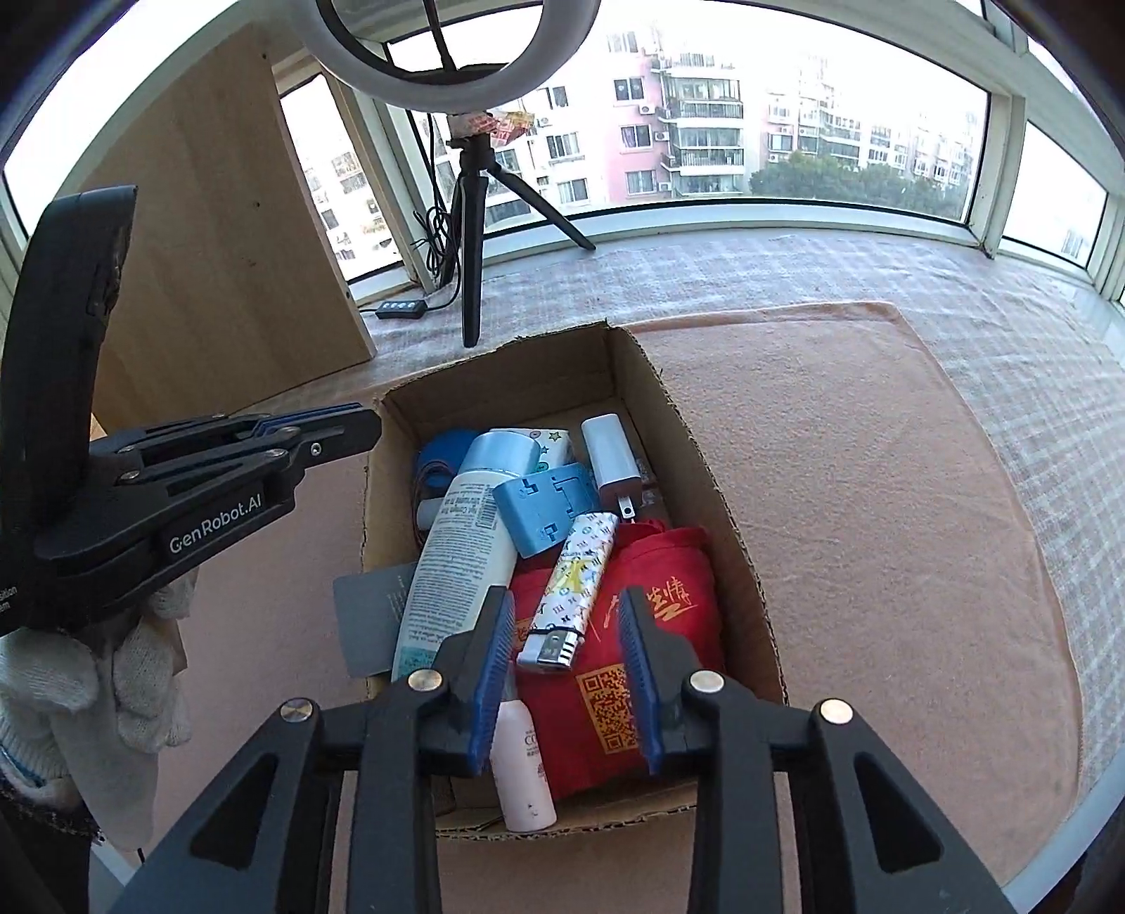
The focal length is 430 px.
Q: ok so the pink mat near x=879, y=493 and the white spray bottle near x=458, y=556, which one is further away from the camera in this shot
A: pink mat
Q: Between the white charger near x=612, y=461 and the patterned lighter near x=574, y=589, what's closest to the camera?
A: patterned lighter
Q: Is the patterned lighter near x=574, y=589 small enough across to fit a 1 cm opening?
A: no
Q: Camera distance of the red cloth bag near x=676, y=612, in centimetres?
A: 16.5
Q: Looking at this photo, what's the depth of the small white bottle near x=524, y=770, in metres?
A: 0.136
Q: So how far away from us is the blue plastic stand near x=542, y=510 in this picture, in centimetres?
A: 20.3
